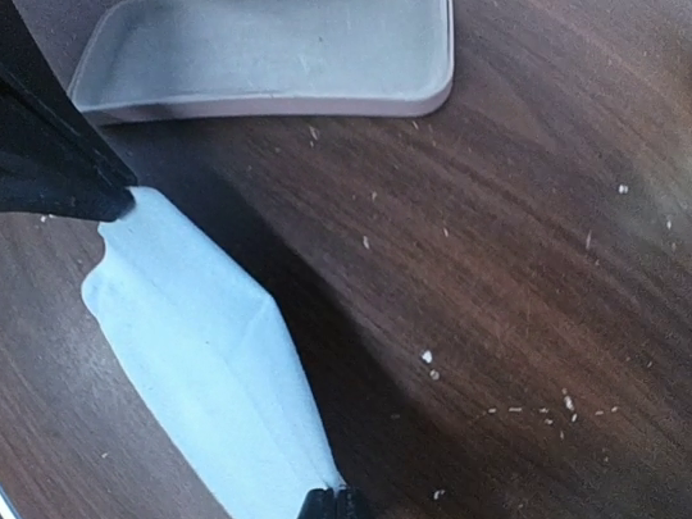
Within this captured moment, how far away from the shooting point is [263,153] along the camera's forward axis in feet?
0.503

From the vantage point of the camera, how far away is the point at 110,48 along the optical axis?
0.171 meters

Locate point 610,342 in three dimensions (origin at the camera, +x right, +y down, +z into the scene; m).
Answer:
(0.086, 0.026, 0.122)

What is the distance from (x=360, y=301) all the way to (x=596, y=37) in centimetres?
14.5

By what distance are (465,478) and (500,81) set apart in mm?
137

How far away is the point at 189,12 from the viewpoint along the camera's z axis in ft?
0.566

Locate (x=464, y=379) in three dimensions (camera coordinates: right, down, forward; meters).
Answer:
(0.037, 0.037, 0.127)

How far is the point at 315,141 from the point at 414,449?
4.27 inches

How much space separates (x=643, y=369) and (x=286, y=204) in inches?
5.30

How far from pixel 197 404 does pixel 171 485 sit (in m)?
0.037

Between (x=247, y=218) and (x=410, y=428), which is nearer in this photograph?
(x=410, y=428)

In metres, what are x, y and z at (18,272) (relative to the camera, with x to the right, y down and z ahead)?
(-0.152, 0.005, 0.163)

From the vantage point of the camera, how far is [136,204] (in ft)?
0.407

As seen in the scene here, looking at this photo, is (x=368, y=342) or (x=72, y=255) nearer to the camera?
(x=368, y=342)

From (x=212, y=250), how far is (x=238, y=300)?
0.018 metres

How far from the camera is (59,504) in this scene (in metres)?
0.137

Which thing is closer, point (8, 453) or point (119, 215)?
point (119, 215)

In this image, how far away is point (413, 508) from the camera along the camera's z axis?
0.396 feet

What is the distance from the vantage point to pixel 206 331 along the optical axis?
0.128 meters

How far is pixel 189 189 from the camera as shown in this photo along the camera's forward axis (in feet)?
0.509

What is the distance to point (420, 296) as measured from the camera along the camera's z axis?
13.4cm
